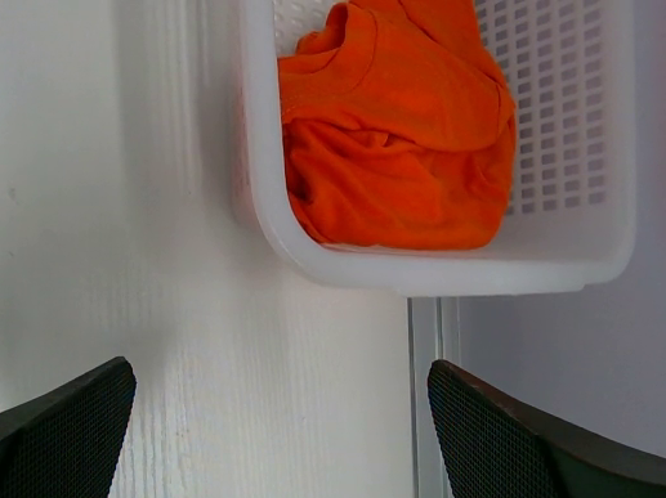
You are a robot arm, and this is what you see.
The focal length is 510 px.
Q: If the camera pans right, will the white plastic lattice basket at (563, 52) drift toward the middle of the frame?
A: yes
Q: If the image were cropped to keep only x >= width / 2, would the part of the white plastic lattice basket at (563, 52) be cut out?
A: no
